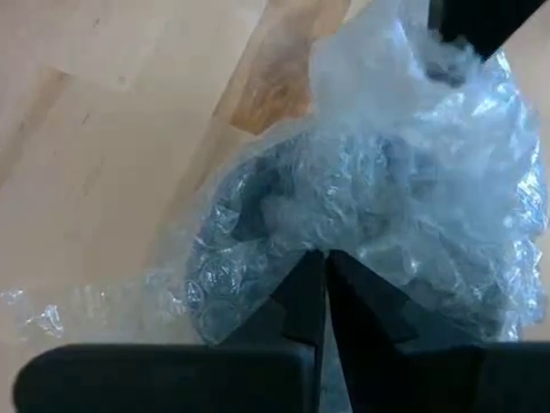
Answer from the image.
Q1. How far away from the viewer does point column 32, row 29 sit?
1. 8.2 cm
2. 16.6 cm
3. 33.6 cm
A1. 2

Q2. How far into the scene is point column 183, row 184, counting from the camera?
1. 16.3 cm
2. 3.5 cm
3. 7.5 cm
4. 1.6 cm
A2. 1

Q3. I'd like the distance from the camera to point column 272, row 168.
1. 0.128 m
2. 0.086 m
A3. 1

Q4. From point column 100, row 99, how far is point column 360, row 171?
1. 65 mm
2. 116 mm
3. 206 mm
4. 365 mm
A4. 2

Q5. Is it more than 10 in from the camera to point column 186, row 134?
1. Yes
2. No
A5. 2

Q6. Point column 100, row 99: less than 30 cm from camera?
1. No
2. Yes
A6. 2

